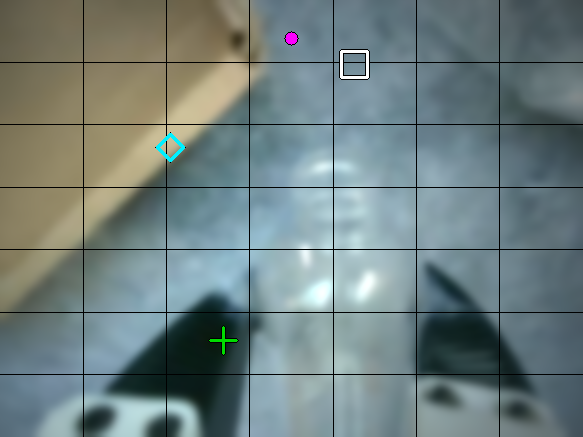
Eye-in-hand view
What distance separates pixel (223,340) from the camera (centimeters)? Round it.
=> 10 cm.
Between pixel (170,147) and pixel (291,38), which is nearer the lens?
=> Pixel (170,147).
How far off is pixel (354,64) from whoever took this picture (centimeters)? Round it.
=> 11 cm.
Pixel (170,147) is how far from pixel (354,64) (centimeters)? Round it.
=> 6 cm.
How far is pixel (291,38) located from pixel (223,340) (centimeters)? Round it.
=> 8 cm.
